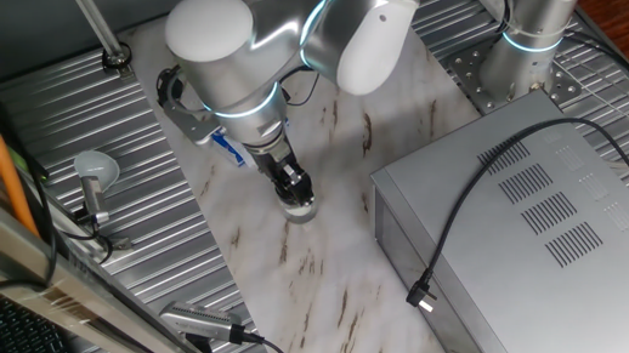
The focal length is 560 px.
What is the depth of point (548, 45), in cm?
107.4
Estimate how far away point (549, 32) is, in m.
1.038
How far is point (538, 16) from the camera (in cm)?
100.4
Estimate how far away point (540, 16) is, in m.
1.003
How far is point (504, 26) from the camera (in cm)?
108.6
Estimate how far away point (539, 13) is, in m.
0.999
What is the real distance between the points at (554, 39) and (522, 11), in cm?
9.5
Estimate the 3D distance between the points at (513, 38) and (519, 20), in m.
0.049
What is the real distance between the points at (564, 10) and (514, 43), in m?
0.118
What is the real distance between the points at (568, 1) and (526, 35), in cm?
10.1
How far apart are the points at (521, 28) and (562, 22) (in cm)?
7.4
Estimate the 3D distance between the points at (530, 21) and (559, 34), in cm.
7.8
